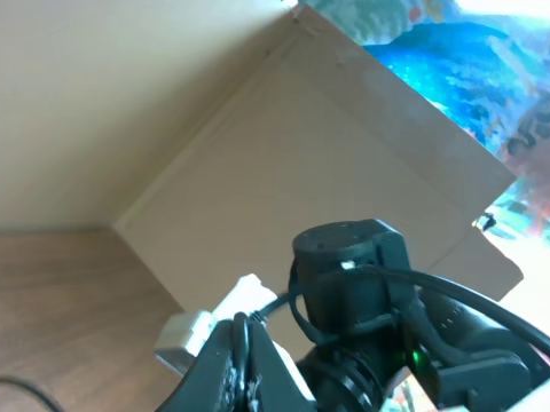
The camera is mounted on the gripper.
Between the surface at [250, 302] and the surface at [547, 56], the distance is 2.735 meters.
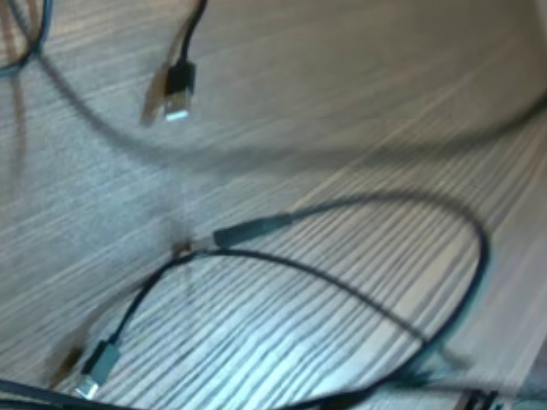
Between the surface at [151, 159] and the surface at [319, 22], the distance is 0.173 meters.
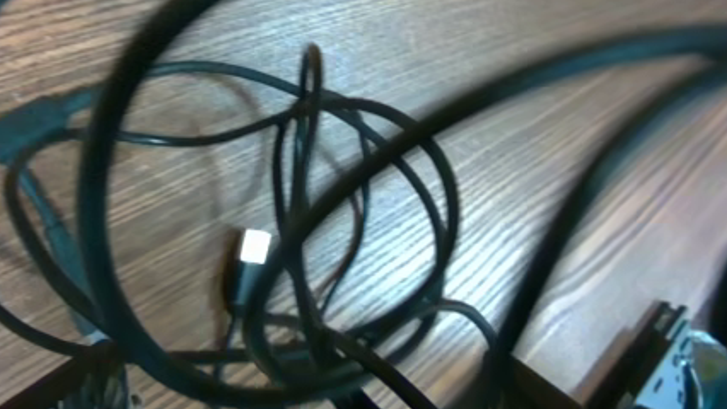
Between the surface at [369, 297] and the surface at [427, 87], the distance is 0.110 meters.
